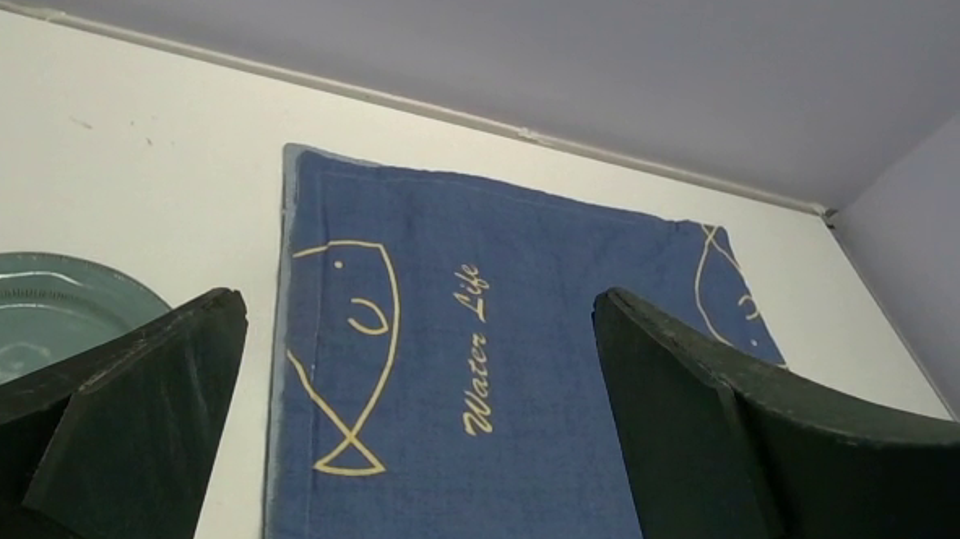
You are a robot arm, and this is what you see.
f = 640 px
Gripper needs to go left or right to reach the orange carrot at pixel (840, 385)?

not visible

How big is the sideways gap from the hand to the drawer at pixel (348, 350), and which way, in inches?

no drawer in view

